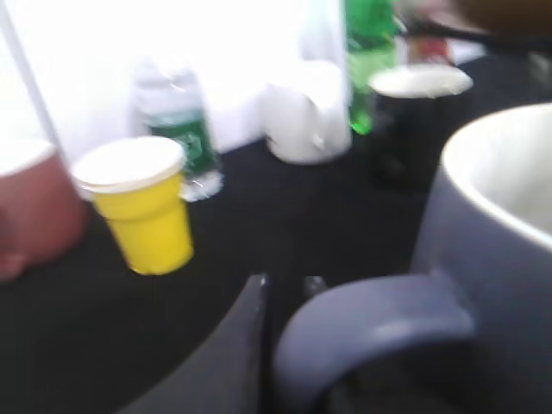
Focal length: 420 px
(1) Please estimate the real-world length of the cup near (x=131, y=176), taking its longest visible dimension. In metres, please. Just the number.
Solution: 0.108
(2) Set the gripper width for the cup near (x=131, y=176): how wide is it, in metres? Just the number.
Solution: 0.059
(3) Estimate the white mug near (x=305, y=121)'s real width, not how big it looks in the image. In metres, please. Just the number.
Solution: 0.089
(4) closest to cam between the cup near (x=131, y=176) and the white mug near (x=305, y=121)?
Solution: cup
